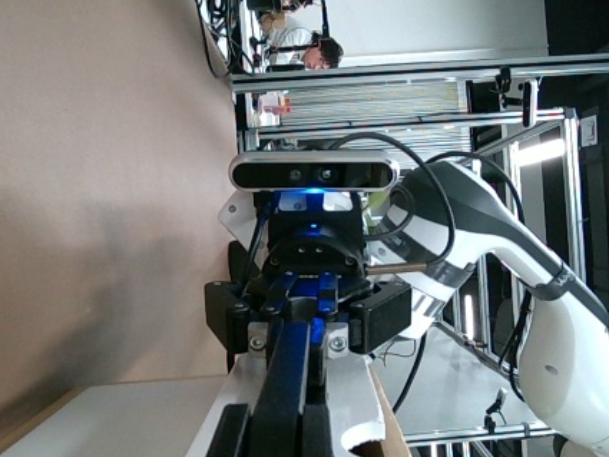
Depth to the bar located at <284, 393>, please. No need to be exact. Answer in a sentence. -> From the viewpoint of this photo, the bar located at <284, 393> is 158 millimetres away.
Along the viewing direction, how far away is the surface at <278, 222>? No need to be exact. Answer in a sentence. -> In camera coordinates, the surface at <278, 222> has a depth of 342 millimetres.
